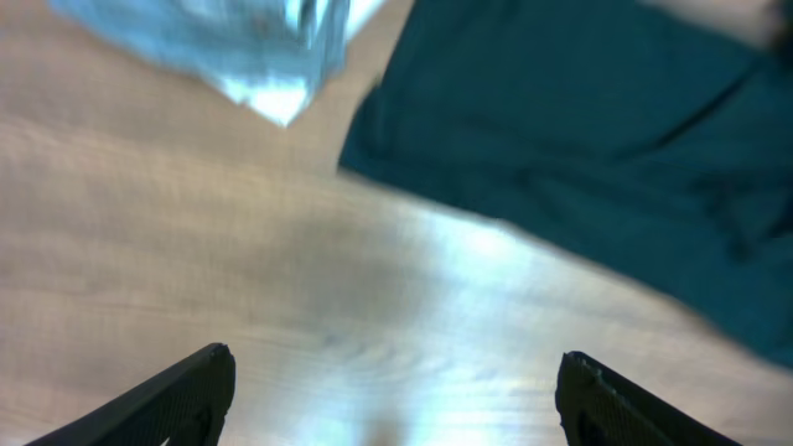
Question: Lateral offset, tool tip to the dark fabric near x=574, y=117? Measure in cm.
Answer: right by 18.9 centimetres

Question: Tool tip moves 80 centimetres along its heading. Still short of the dark fabric near x=574, y=117 afterwards?
Answer: no

